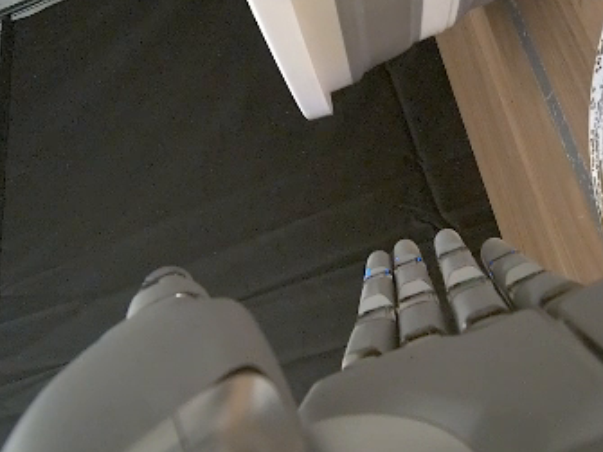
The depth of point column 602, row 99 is 0.23 m.
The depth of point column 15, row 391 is 0.70 m.
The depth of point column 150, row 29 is 0.89 m.
